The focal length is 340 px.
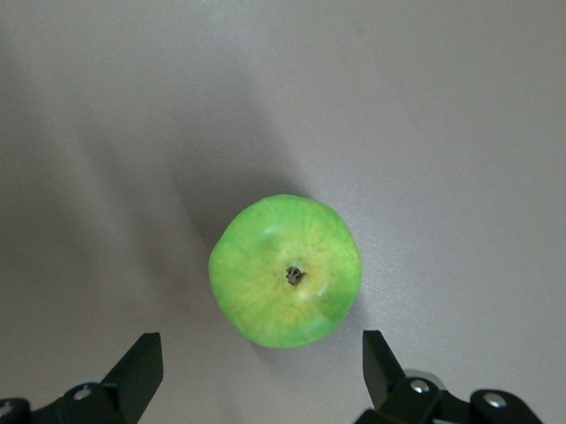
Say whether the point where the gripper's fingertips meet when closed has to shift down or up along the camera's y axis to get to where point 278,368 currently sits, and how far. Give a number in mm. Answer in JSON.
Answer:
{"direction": "down", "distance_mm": 37}

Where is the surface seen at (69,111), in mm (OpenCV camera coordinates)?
(-140, -66, 220)

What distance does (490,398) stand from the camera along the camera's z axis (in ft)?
0.31

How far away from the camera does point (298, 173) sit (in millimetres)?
216

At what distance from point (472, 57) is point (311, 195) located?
0.442ft

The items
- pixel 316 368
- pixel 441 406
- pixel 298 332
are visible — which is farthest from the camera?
pixel 316 368

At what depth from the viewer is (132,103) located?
0.718 feet

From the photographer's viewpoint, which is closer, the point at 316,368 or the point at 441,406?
the point at 441,406

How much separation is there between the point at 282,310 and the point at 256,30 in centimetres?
17.5

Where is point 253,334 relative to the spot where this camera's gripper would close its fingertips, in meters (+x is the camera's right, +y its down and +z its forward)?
(-0.004, -0.004, -0.007)

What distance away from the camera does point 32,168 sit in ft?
0.72

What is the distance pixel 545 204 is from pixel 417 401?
17.9cm

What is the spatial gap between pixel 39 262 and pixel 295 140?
0.18 metres

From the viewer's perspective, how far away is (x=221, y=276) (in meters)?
0.16

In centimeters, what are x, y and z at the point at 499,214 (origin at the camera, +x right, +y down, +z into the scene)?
(13.4, 0.1, 21.2)

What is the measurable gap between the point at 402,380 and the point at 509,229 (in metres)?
0.15

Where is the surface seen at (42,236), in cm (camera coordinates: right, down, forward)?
(-15.6, 1.5, 21.8)

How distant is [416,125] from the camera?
0.21 metres

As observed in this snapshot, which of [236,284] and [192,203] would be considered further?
[192,203]

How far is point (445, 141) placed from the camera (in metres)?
0.21

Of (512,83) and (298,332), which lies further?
(512,83)

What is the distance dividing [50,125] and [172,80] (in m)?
0.08

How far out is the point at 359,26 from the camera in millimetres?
217

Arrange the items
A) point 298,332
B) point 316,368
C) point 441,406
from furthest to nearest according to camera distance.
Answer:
point 316,368 > point 298,332 > point 441,406

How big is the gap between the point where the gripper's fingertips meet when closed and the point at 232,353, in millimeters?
62

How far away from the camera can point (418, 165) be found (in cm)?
21.4

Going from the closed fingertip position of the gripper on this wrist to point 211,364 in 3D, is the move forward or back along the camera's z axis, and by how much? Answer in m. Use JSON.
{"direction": "forward", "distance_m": 0.050}
